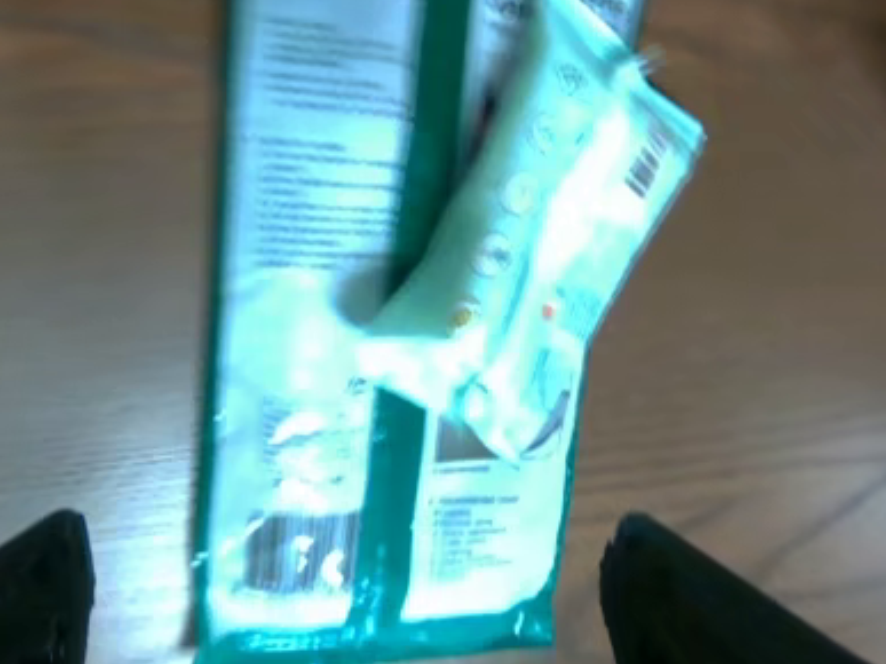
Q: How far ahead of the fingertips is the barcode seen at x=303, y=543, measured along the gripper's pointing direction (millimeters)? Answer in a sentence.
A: Along the tool axis, the barcode seen at x=303, y=543 sits beyond the tool tip by 112 millimeters.
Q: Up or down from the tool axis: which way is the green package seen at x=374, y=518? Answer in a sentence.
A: In the gripper's own frame, pointing straight at the green package seen at x=374, y=518 requires the gripper to move down.
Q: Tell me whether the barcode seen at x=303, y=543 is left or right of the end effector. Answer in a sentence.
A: From the hand's current position, the barcode seen at x=303, y=543 is to the left.
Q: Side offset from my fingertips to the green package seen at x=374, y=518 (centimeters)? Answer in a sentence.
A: To be in line with the green package seen at x=374, y=518, the fingertips should slide 1.1 centimeters to the right.
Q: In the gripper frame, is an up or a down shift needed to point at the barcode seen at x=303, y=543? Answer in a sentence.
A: For pointing at the barcode seen at x=303, y=543, the required vertical shift in gripper coordinates is down.
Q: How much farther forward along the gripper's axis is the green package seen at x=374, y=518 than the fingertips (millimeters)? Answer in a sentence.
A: The approach-axis offset between the TCP and the green package seen at x=374, y=518 is 119 millimeters.
